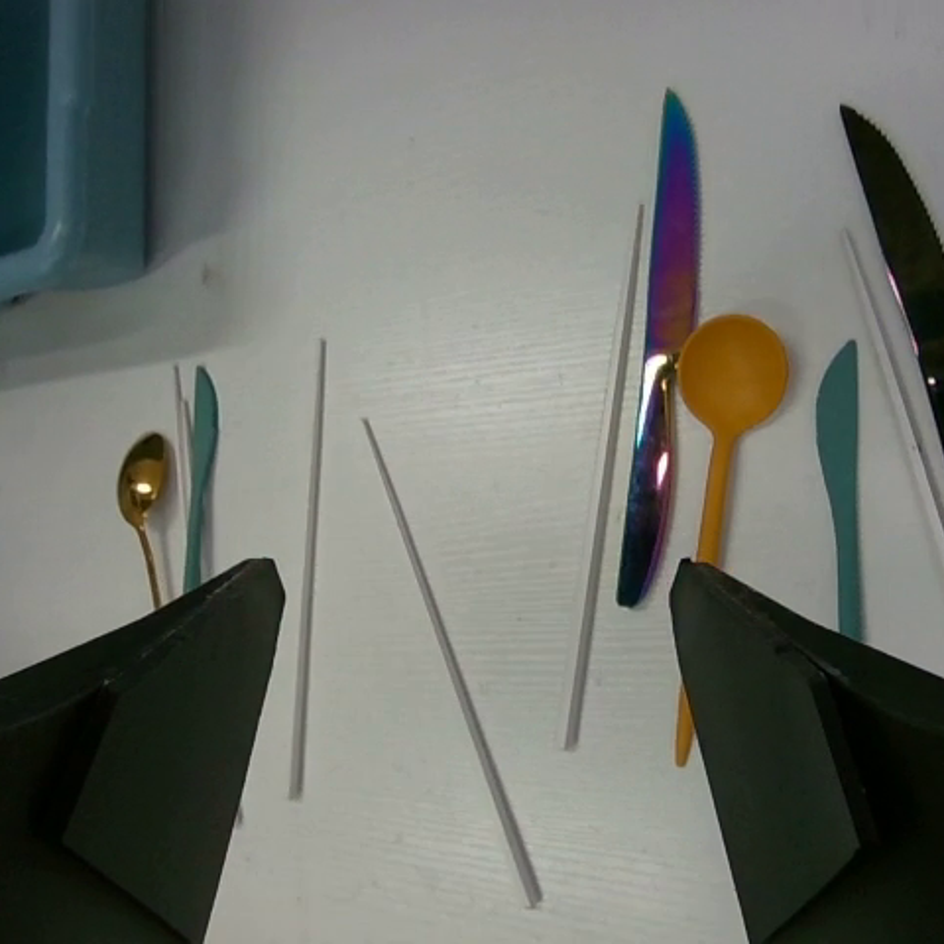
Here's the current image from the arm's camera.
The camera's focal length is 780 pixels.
Should a gripper that must stay clear of the orange spoon at <734, 362> avoid moving left from the gold spoon at <144, 472>, as seen by the camera?
No
Of the two sideways gaps around the black knife at <921, 276>, is the gap to the left border the smaller one?
No
If objects in the photo were listed from top to bottom, which of the purple knife at <677, 211> or the gold spoon at <144, 472> would come earlier?
The purple knife
If something is placed just right of the purple knife at <677, 211> in the picture, is it on the side of the purple knife at <677, 211> that faces the gold spoon at <144, 472>?
No
Suppose the image is cut in two down the middle and only the right piece is saved. Is the orange spoon at <734, 362> in the saved piece?
Yes
Would the black knife at <921, 276> need a longer hook than the small teal knife at <205, 441> to pull it in to the camera?
No
